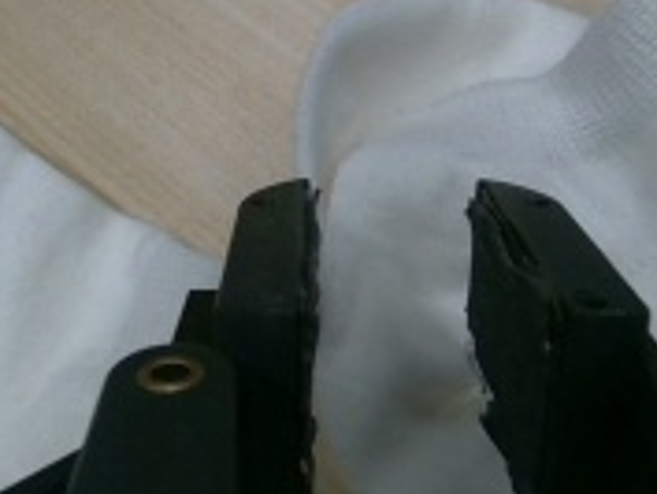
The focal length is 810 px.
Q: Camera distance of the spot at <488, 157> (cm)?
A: 10.5 cm
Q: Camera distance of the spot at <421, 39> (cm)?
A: 11.9 cm
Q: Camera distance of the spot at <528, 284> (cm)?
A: 7.5 cm
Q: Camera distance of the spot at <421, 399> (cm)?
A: 9.7 cm
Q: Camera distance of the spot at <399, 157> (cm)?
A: 10.4 cm
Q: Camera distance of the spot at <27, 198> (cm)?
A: 13.5 cm
